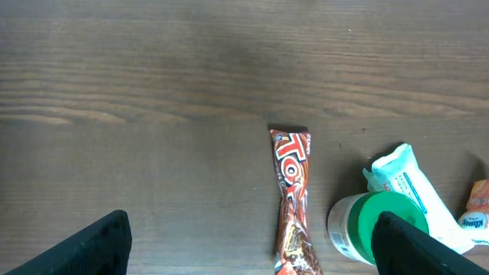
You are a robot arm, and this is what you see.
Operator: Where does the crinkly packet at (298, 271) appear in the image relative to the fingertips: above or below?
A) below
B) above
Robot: A) below
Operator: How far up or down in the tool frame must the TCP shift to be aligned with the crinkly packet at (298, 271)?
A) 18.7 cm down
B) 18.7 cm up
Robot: A) 18.7 cm down
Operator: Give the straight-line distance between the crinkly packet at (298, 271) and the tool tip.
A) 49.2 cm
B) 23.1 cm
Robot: B) 23.1 cm
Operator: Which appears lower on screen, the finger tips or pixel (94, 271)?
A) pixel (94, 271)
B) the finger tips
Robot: A) pixel (94, 271)
